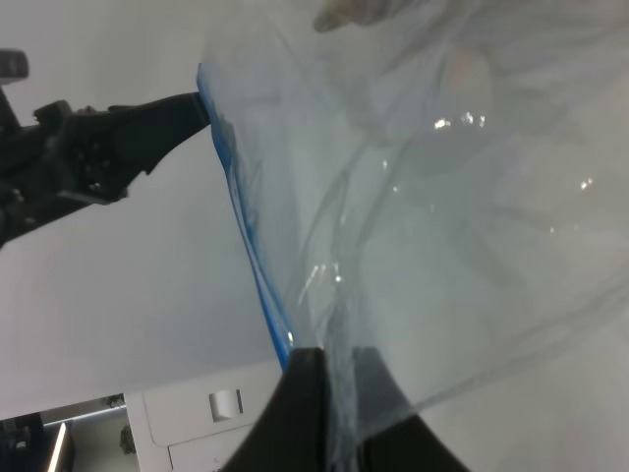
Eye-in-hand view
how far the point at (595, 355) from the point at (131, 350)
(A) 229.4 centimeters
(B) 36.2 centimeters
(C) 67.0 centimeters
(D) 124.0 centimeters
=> (B) 36.2 centimeters
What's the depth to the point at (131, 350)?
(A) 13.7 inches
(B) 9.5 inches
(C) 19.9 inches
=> (C) 19.9 inches
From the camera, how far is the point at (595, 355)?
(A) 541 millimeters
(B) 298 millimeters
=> (B) 298 millimeters
